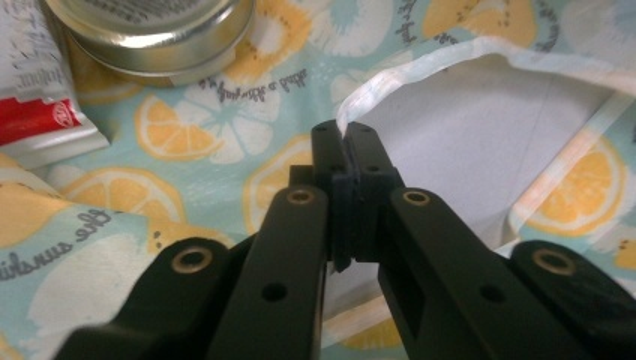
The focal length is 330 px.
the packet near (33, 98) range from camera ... 10.2cm.
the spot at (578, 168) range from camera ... 13.4cm.
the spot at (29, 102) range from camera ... 10.2cm.
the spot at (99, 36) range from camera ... 10.4cm.
